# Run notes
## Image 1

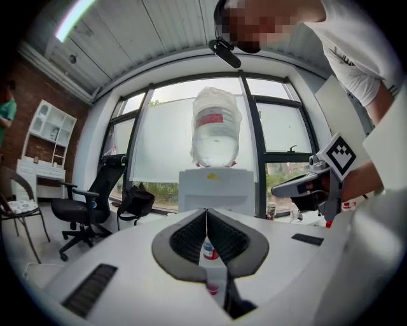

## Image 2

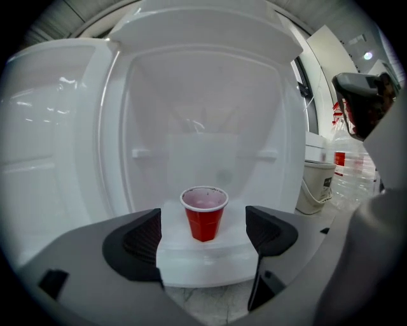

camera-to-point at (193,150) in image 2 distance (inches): 14
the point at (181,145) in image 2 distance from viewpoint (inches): 14
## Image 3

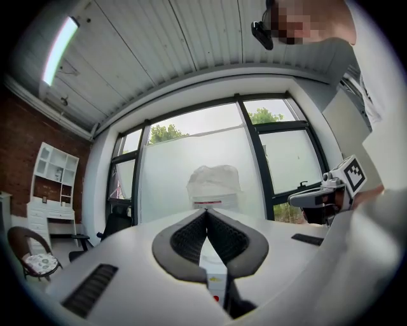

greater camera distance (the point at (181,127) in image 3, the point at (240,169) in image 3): point at (181,127) in image 3
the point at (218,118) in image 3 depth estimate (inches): 53
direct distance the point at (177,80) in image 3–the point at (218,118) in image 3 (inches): 34
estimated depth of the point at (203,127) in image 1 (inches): 18
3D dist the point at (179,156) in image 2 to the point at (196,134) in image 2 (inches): 4
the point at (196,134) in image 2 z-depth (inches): 14
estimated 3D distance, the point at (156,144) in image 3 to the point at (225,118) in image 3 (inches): 46
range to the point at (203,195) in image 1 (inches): 14
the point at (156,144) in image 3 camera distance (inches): 57
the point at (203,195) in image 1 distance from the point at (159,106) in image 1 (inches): 64
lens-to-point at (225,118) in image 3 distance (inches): 51
